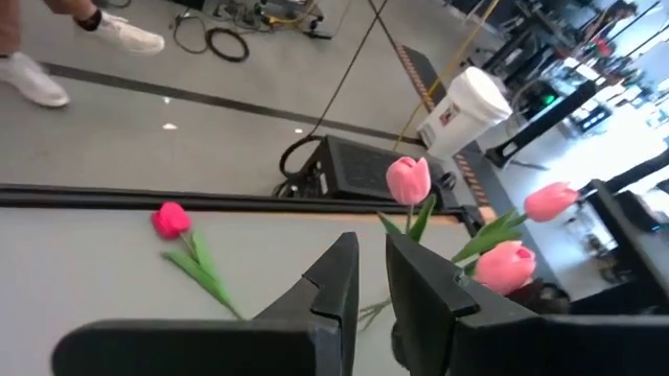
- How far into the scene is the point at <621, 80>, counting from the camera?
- 426.5 centimetres
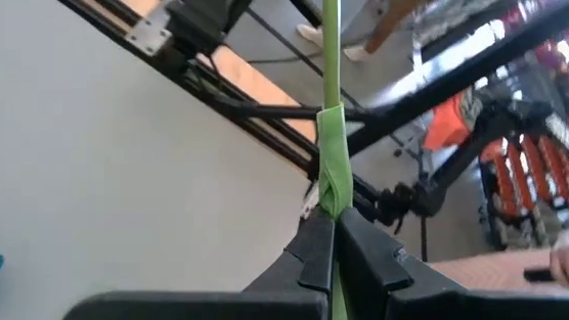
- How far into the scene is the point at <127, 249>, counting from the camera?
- 46.5 centimetres
